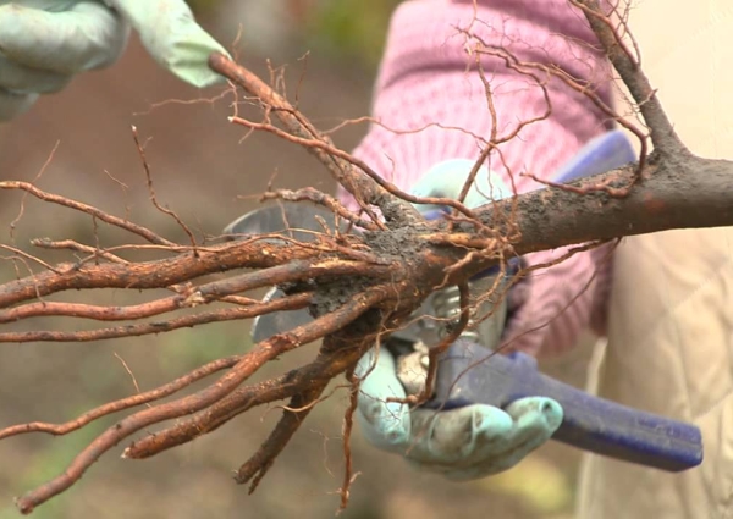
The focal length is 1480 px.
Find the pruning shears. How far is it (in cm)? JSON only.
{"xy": [511, 369], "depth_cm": 55.3}
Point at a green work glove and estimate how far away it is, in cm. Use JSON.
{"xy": [458, 426], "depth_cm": 54.9}
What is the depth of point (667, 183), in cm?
46.9
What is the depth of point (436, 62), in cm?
64.9
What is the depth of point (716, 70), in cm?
57.7
